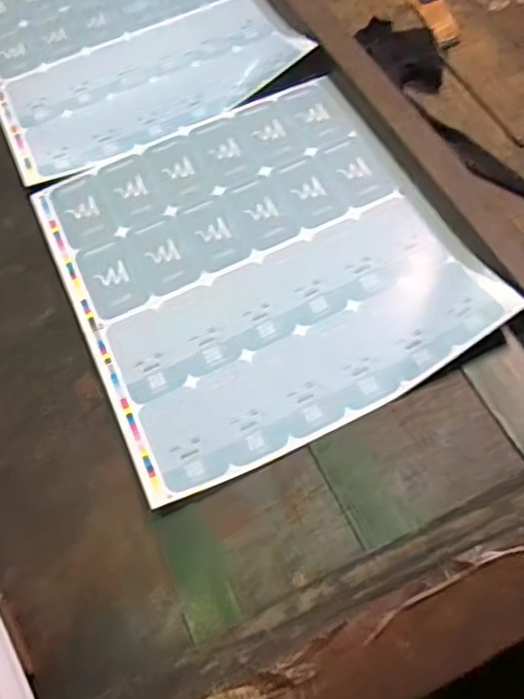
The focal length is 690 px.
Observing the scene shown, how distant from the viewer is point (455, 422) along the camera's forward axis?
58.0 centimetres

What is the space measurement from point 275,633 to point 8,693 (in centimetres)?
19.1

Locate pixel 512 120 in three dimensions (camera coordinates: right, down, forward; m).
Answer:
(0.274, -0.251, 0.735)

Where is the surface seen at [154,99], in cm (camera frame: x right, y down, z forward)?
(-12.7, -29.5, 81.4)

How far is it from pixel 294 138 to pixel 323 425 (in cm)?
33.8

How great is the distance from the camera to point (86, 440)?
0.611 metres

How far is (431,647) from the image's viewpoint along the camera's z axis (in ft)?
1.623

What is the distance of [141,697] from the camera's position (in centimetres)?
50.4

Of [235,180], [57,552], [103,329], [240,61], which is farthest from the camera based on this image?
[240,61]

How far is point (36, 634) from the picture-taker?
0.546 meters

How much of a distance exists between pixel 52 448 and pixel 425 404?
1.064ft

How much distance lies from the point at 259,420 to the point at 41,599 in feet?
0.720

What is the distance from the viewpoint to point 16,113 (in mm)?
815

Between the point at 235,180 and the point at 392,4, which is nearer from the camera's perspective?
the point at 235,180

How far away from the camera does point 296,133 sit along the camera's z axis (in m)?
0.757

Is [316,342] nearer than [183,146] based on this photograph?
Yes

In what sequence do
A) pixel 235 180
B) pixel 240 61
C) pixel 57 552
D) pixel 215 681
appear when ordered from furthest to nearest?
1. pixel 240 61
2. pixel 235 180
3. pixel 57 552
4. pixel 215 681

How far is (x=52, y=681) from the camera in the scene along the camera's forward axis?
529 millimetres

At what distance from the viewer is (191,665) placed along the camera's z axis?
19.92 inches

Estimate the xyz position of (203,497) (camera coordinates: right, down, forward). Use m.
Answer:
(-0.048, 0.121, 0.577)

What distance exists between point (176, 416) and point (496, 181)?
39.2cm

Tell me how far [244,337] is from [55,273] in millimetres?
211

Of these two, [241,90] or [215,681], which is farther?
[241,90]
